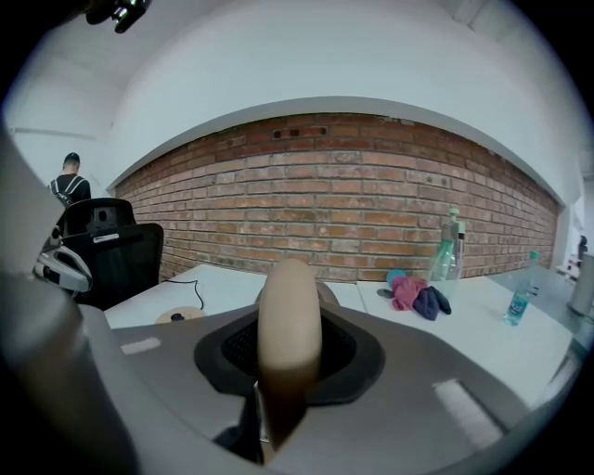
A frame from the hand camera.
<question>The surface at (x=356, y=257) is how far from the camera? Answer in cm.</question>
<answer>54.9 cm</answer>
<question>Say which is more distant from the camera: the surface at (x=276, y=183) or the surface at (x=234, y=266).</question>
<answer>the surface at (x=234, y=266)</answer>
<question>How far is the surface at (x=214, y=218) from where the picture was taken? Answer in cm.</question>
<answer>66.0 cm</answer>
<question>Is the surface at (x=243, y=276) more remote from the camera than the surface at (x=239, y=106)? Answer yes or no.</question>
<answer>yes</answer>
<question>Estimate depth: the surface at (x=299, y=147). Answer in cm.</question>
<answer>53.2 cm</answer>
<question>Calculate the distance from the surface at (x=299, y=147) to the surface at (x=234, y=266). Answer in cm.</question>
<answer>64.1 cm</answer>
